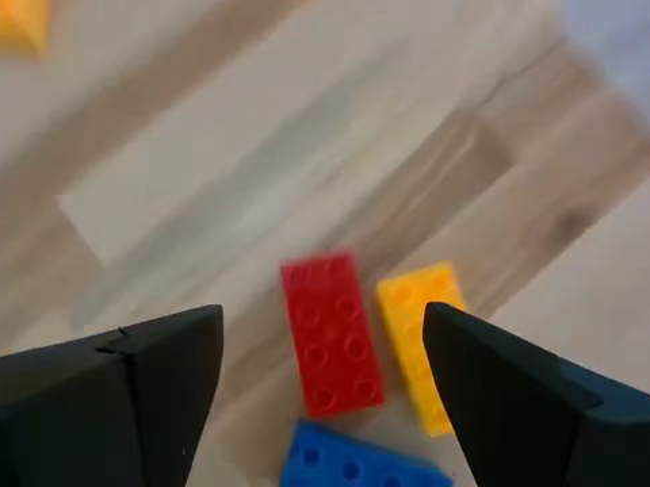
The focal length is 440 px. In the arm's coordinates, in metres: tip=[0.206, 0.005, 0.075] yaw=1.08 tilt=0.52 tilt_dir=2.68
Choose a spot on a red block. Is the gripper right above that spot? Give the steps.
Red block: at (340, 374)
Going straight down, the gripper lands at: (309, 322)
Error right in the picture ≈ 0.014 m
Error up in the picture ≈ -0.021 m
Picture right, in the arm's axes = (cos(yaw), sin(yaw)) = (cos(1.08), sin(1.08)) = (0.471, 0.882)
Picture up, in the arm's axes = (-sin(yaw), cos(yaw)) = (-0.882, 0.471)
Move = error right · picture right + error up · picture up = 0.014 · (0.471, 0.882) + (-0.021) · (-0.882, 0.471) = (0.025, 0.002) m
Goal = tip + move = (0.206, 0.005) + (0.025, 0.002) = (0.231, 0.007) m
Length of the move = √(0.025² + 0.002²) = 0.025 m
Lined up (within 0.02 m)? 0.025 ≥ 0.02, so no
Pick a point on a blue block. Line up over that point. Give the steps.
Blue block: at (335, 460)
Going straight down, the gripper lands at: (309, 322)
Error right in the picture ≈ 0.010 m
Error up in the picture ≈ -0.057 m
Picture right, in the arm's axes = (cos(yaw), sin(yaw)) = (cos(1.08), sin(1.08)) = (0.471, 0.882)
Picture up, in the arm's axes = (-sin(yaw), cos(yaw)) = (-0.882, 0.471)
Move = error right · picture right + error up · picture up = 0.010 · (0.471, 0.882) + (-0.057) · (-0.882, 0.471) = (0.055, -0.018) m
Goal = tip + move = (0.206, 0.005) + (0.055, -0.018) = (0.261, -0.013) m
Length of the move = √(0.055² + (-0.018)²) = 0.058 m
Already lined up (within 0.02 m)? 0.058 ≥ 0.02, so no
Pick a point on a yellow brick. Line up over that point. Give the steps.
Yellow brick: at (6, 22)
Going straight down, the gripper lands at: (309, 322)
Error right in the picture ≈ -0.154 m
Error up in the picture ≈ 0.152 m
Picture right, in the arm's axes = (cos(yaw), sin(yaw)) = (cos(1.08), sin(1.08)) = (0.471, 0.882)
Picture up, in the arm's axes = (-sin(yaw), cos(yaw)) = (-0.882, 0.471)
Move = error right · picture right + error up · picture up = -0.154 · (0.471, 0.882) + 0.152 · (-0.882, 0.471) = (-0.207, -0.064) m
Goal = tip + move = (0.206, 0.005) + (-0.207, -0.064) = (-0.001, -0.059) m
Length of the move = √((-0.207)² + (-0.064)²) = 0.217 m
Already lined up (within 0.02 m)? 0.217 ≥ 0.02, so no
